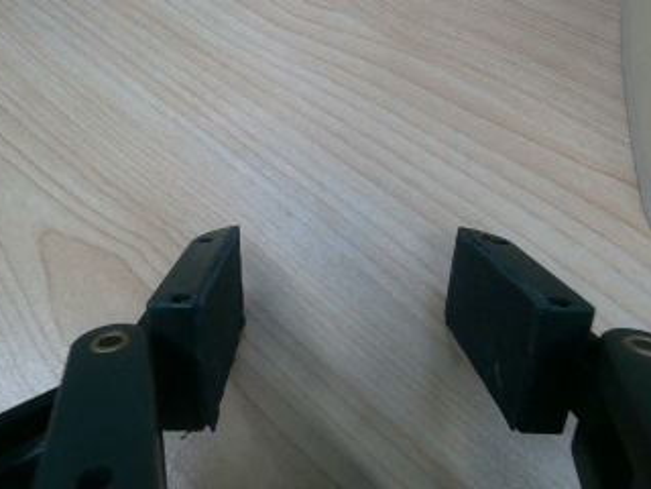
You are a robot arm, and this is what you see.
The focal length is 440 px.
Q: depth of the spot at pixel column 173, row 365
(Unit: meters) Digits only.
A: 0.066
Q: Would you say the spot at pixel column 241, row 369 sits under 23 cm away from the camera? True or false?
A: true
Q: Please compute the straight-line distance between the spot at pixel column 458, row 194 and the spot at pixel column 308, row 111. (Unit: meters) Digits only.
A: 0.054
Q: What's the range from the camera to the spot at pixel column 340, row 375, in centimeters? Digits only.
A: 10.1
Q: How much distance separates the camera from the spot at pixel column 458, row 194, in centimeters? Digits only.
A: 12.9
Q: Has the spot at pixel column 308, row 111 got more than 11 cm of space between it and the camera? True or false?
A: true
